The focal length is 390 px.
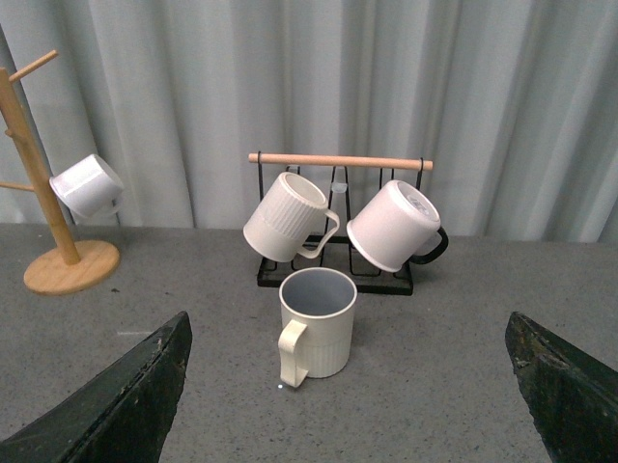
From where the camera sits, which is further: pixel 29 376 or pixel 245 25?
pixel 245 25

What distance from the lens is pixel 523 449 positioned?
35.6 cm

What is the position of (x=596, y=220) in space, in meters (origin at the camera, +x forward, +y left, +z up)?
(0.662, -0.498, 0.028)

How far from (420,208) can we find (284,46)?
0.32m

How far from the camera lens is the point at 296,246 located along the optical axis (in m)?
0.52

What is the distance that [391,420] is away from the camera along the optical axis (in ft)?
1.26

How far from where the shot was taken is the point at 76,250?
0.60 meters

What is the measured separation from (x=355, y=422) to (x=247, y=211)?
415 mm

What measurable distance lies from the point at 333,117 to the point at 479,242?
340mm

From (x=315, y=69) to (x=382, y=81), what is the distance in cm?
11.0

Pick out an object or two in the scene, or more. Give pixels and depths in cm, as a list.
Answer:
- cup (318, 323): 37.8 cm
- rack (375, 284): 56.7 cm

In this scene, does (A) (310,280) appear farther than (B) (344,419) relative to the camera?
Yes

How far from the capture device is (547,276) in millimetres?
593

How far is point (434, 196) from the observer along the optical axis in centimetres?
69.7

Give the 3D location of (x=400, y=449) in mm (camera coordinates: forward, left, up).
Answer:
(358, -85, -200)

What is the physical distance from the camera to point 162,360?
0.266ft

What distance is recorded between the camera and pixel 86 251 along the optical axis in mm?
626

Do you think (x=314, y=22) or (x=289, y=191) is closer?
(x=289, y=191)
